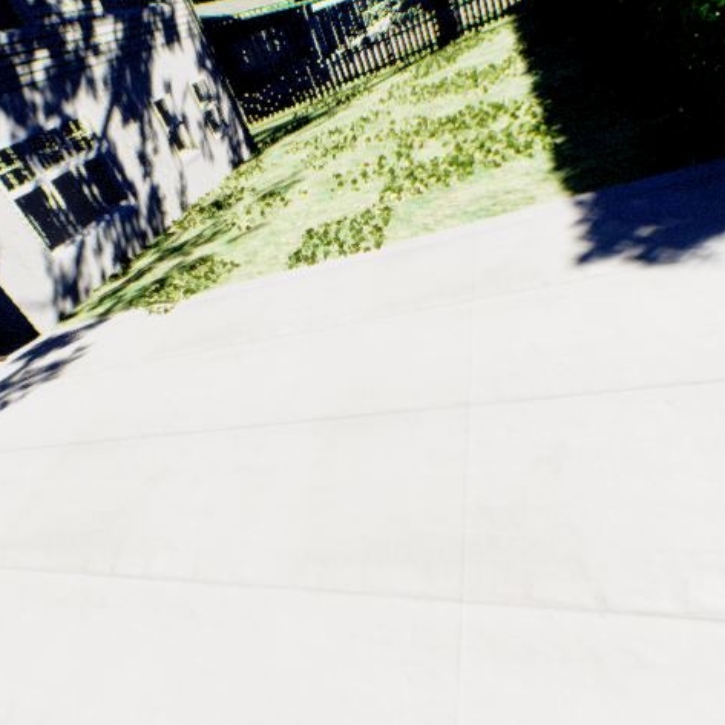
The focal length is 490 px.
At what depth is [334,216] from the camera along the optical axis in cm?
726

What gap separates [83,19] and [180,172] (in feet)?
11.7

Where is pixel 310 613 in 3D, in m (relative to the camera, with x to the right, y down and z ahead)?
(-0.27, 1.24, 2.49)

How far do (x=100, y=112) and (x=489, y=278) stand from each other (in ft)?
31.2

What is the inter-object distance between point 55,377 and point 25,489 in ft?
7.58

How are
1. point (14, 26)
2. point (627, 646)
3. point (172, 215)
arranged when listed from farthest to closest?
point (172, 215) > point (14, 26) > point (627, 646)

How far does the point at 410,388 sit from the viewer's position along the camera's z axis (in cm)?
358

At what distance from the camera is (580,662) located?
6.61 feet

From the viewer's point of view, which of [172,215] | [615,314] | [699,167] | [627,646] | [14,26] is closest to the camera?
[627,646]

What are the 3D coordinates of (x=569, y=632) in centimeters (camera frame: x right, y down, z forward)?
(81, 106, 210)

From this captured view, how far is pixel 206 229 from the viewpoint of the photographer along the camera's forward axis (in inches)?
377

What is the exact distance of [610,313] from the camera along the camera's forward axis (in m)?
3.50

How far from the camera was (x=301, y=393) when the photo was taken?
3985 millimetres

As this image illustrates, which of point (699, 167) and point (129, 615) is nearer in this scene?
point (129, 615)

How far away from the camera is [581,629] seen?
210 centimetres

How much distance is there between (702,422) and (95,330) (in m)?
7.27

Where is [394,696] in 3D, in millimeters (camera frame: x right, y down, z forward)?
(119, 1362, 2106)

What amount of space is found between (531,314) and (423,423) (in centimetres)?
125

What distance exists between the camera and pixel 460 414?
3.22 m

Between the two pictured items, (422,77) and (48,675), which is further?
(422,77)

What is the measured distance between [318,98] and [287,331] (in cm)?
1857

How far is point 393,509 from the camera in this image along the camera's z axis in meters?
2.82

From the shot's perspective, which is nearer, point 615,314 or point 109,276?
point 615,314
